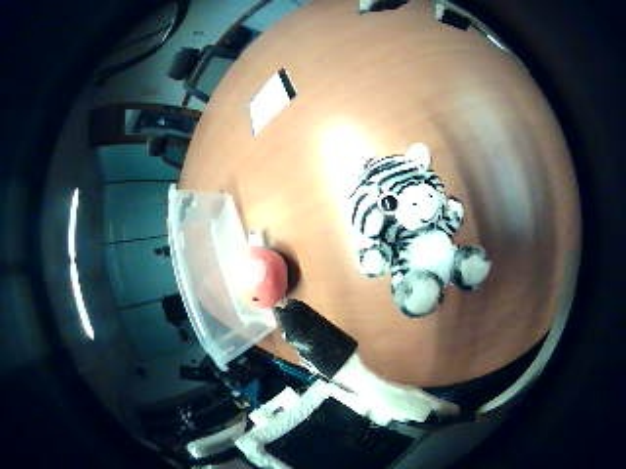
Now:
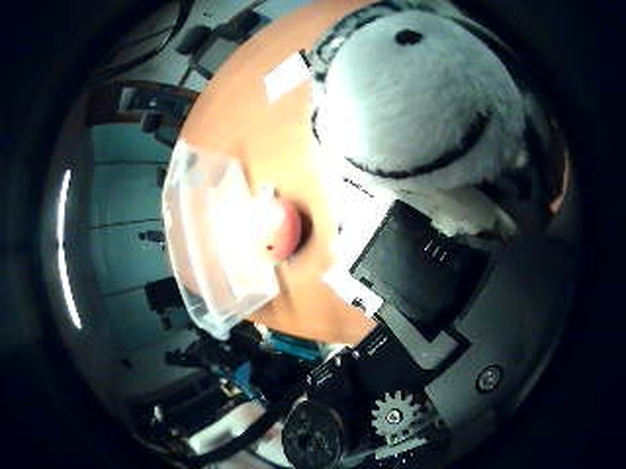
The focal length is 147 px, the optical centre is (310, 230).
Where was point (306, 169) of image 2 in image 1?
[291, 211]
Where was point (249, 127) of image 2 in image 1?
[240, 161]
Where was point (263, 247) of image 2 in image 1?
[249, 297]
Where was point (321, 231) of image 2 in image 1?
[309, 278]
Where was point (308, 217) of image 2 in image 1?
[295, 264]
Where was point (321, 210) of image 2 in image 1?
[308, 258]
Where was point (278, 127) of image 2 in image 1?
[264, 163]
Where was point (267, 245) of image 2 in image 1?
[252, 297]
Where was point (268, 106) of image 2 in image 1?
[255, 138]
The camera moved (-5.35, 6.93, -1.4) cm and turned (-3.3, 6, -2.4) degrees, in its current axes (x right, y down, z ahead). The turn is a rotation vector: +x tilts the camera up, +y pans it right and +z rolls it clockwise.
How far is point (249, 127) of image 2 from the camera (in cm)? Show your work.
Same point in image 1: (240, 161)
Lens distortion: too large to triangulate
Depth by eye ≈ 35.3 cm
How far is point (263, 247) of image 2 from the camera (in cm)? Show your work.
Same point in image 1: (249, 297)
Lens distortion: too large to triangulate
Depth by eye ≈ 23.4 cm
